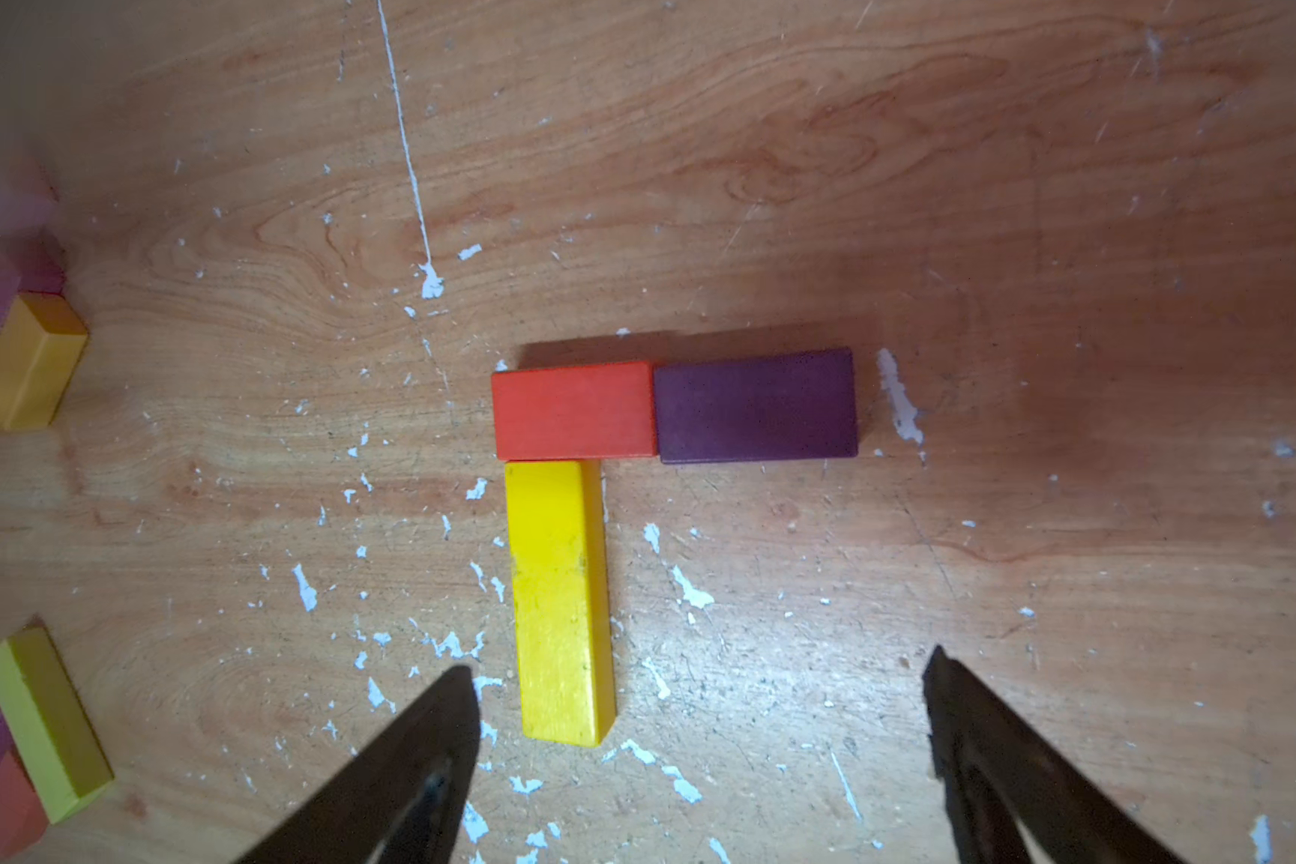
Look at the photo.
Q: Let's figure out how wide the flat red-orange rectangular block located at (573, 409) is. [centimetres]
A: 2.8 centimetres.
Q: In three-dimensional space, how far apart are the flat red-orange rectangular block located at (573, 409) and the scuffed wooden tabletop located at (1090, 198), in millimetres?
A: 159 millimetres.
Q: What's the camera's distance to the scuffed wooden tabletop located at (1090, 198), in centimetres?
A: 13.5 centimetres.
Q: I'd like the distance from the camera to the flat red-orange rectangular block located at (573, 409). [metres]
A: 0.166 metres.
